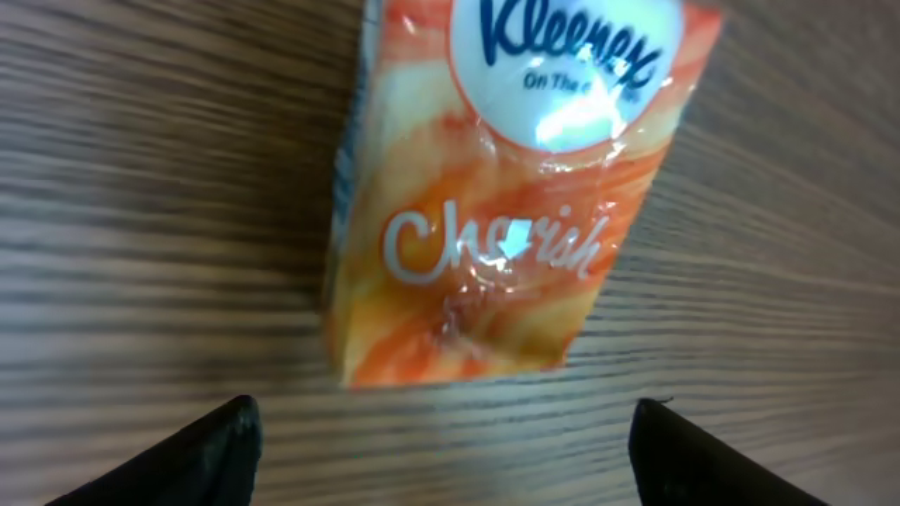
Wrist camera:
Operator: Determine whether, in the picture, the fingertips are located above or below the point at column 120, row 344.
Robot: below
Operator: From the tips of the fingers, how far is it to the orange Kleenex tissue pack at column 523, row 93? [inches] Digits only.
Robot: 2.6
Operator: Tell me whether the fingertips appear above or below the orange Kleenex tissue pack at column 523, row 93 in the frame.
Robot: below
